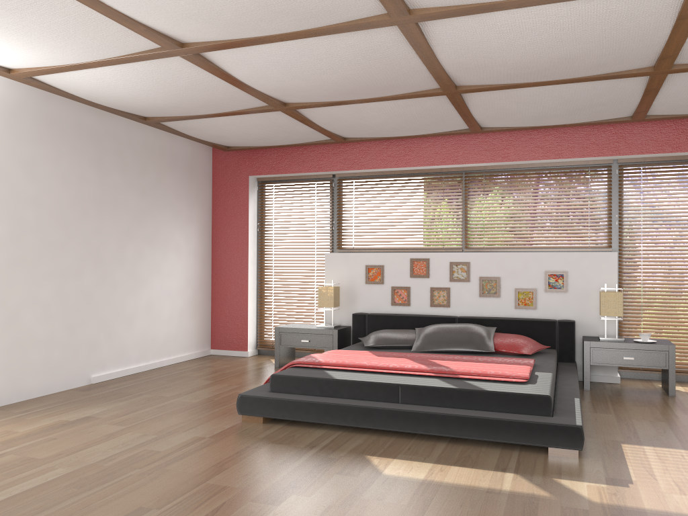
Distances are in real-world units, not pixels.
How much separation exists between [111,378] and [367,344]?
7.85 ft

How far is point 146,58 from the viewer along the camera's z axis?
12.3 feet

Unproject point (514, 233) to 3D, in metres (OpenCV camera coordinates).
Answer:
(1.73, -0.25, 6.05)

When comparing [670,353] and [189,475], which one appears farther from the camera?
[670,353]

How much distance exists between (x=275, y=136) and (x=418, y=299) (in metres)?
2.18

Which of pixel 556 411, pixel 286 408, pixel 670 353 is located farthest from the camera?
pixel 670 353

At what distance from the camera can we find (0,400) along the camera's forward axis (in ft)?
14.6

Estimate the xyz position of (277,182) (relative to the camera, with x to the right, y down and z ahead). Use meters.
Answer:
(-0.79, -0.89, 7.01)

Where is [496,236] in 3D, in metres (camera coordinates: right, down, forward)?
(1.56, -0.22, 6.12)

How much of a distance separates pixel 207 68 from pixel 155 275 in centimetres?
281

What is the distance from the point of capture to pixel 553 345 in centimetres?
547

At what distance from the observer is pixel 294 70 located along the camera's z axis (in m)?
3.87

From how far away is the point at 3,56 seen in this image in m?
3.70

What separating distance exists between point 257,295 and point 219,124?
7.73ft

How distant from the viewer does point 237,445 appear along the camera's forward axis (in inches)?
139

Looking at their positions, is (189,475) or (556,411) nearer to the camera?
(189,475)

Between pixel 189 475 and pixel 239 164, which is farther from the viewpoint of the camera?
pixel 239 164

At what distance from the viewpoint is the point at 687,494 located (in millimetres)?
2795

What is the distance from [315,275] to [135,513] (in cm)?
446

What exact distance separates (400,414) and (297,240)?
3.63m

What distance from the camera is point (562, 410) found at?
11.9 feet

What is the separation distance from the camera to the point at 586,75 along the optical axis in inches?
160

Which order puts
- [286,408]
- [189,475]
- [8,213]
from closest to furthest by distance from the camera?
[189,475] < [286,408] < [8,213]
